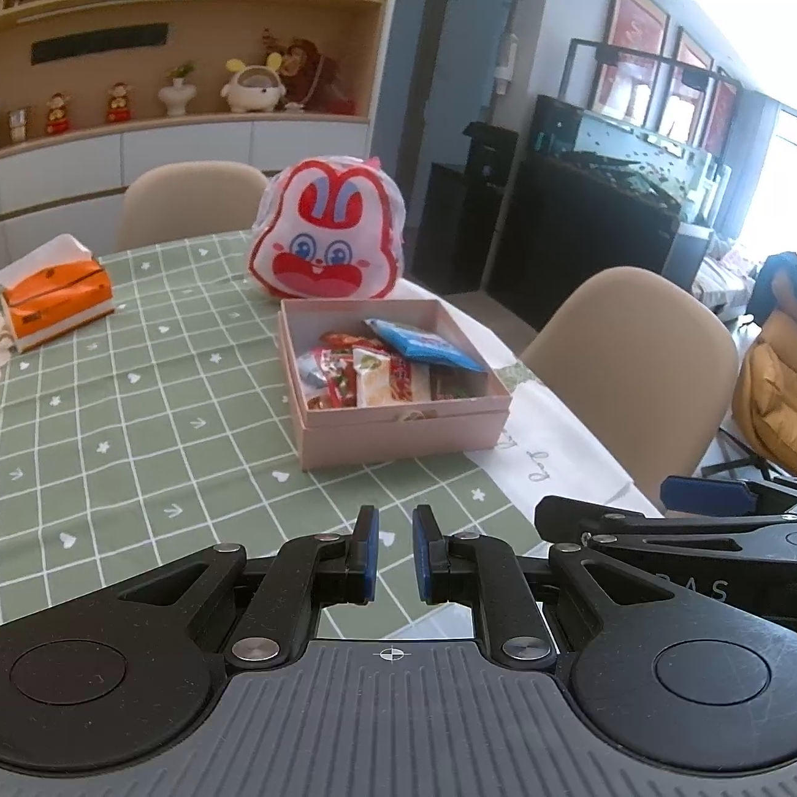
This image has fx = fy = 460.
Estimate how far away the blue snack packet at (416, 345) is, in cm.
49.7
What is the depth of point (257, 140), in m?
1.258
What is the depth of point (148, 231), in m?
0.879
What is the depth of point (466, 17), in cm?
221.4
